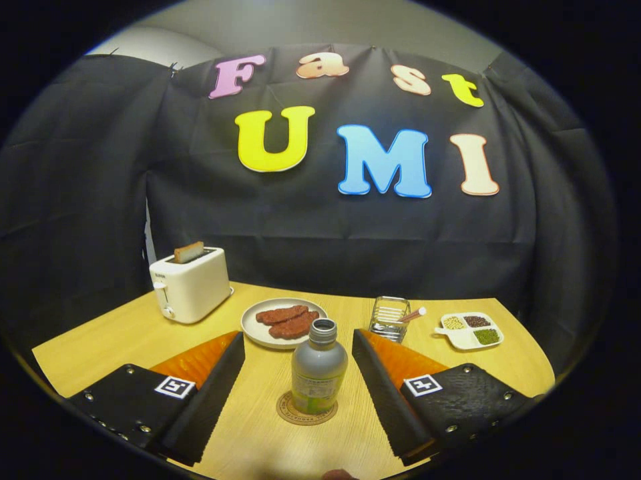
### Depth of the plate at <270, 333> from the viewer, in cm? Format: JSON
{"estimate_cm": 39}

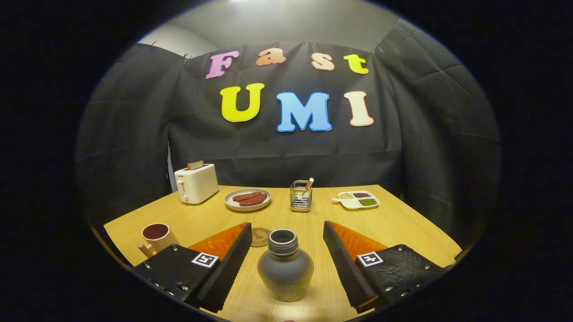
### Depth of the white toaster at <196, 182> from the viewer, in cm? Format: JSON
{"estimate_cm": 53}

